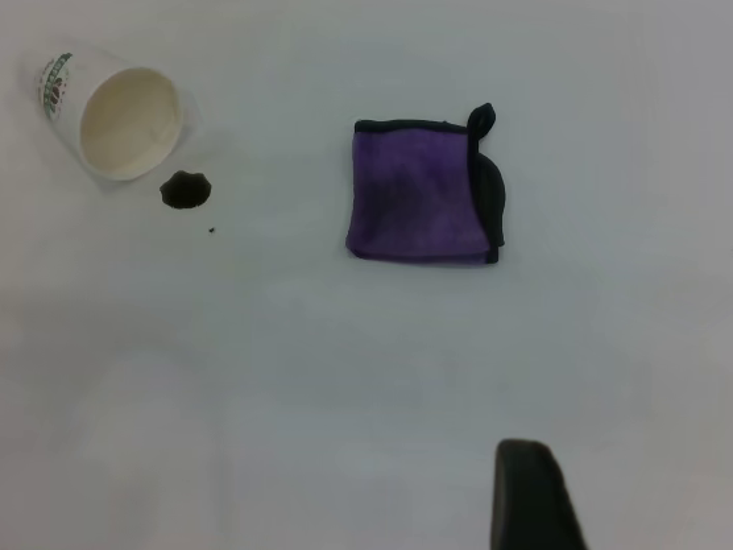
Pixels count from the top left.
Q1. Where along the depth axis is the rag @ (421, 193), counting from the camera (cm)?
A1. 58.6 cm.

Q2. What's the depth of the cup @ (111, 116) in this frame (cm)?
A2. 61.7 cm.

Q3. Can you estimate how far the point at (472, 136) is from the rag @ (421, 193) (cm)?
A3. 6.6 cm.

